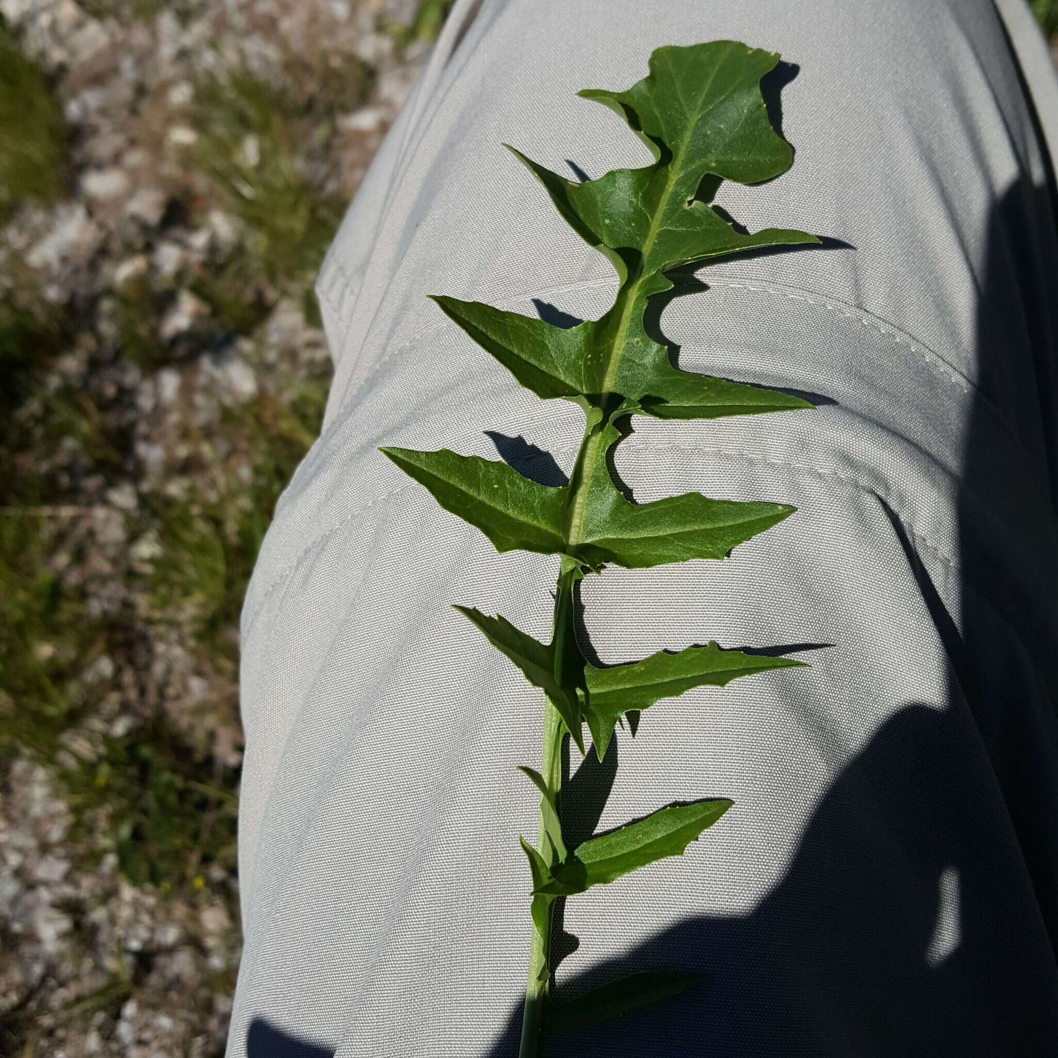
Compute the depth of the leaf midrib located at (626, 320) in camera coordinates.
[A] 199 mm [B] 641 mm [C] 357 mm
[C]

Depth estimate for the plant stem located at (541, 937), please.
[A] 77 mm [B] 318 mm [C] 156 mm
[B]

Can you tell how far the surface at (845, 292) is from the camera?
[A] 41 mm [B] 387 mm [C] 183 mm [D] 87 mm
[B]

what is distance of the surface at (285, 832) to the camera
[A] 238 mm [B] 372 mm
[B]

